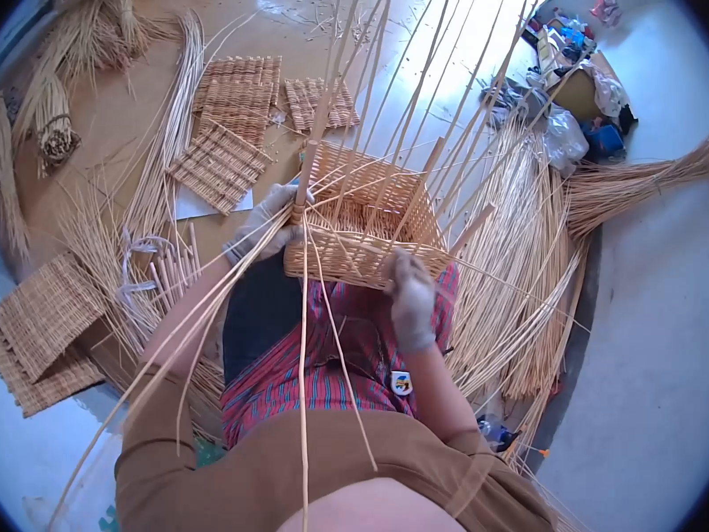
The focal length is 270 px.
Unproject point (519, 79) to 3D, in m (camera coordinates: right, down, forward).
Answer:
(1.271, -1.411, 1.427)

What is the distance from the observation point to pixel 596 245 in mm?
1282

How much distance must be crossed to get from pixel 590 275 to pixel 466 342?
1.107m

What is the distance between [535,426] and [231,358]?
4.798 ft

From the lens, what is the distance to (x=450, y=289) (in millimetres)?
574

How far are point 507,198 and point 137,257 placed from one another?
1.587 m

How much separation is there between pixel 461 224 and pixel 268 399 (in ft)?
3.281

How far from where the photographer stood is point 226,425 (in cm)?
41.2

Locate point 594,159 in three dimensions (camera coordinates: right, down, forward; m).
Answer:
(2.032, -0.887, 1.485)

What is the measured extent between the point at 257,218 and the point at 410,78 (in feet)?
4.279

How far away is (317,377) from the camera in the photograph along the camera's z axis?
459mm

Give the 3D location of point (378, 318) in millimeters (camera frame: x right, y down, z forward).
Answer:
(54, 116, 603)

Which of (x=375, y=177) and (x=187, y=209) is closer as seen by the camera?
(x=375, y=177)

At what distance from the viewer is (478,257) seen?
1.049 meters

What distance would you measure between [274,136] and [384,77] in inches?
26.98

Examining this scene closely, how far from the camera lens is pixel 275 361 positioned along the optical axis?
0.455m

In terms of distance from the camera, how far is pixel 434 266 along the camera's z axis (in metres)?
0.521

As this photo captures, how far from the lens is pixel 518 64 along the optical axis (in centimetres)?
147.5

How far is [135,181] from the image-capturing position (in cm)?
70.1
